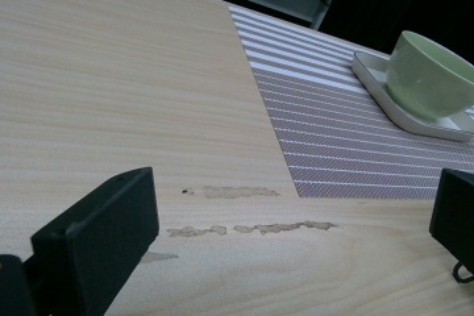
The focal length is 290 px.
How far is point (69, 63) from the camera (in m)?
0.187
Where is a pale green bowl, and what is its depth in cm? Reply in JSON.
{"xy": [436, 83], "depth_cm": 29.7}
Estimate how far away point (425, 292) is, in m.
0.166
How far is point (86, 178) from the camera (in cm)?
13.7
